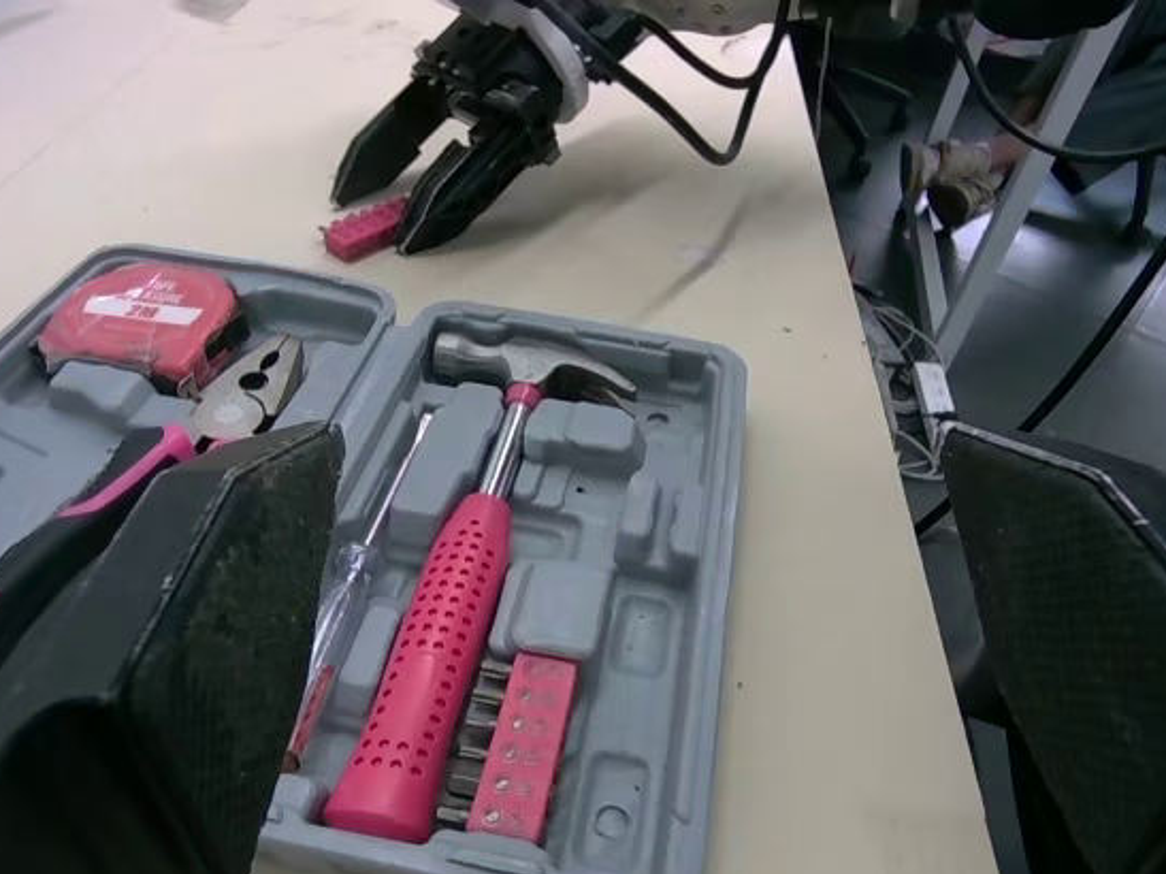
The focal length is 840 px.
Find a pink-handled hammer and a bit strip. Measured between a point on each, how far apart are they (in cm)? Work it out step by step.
Pink-handled hammer: at (448, 642), depth ≈ 20.4 cm
Bit strip: at (514, 734), depth ≈ 19.0 cm
Difference in the image plane ≈ 2.6 cm
Depth difference = 20.4 − 19.0 = 1.4 cm
Total distance = √(difference in the image plane² + depth difference²) = √(2.6² + 1.4²) = 3.0 cm
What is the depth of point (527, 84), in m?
0.352
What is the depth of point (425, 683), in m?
0.195
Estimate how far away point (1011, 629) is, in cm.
8.3
